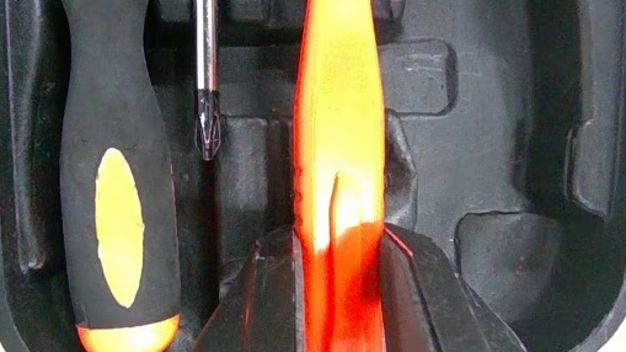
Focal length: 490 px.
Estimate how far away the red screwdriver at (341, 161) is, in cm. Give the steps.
Physical span ≈ 1.7 cm
Opposite edges: (293, 161), (385, 161)
Span in the image = 385 - 293 = 92 px
Distance from the camera = focal length × physical span / span in the image = 490 × 1.7 / 92 = 9.1 cm
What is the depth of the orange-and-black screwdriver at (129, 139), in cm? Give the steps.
Physical span ≈ 2.0 cm
Opposite edges: (62, 145), (166, 137)
Span in the image = √((166 - 62)² + (145 - 137)²) = 104 px
Distance from the camera = focal length × physical span / span in the image = 490 × 2.0 / 104 = 9.4 cm
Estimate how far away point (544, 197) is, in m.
0.12
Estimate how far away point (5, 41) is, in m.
0.09
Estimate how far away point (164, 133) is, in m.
0.10
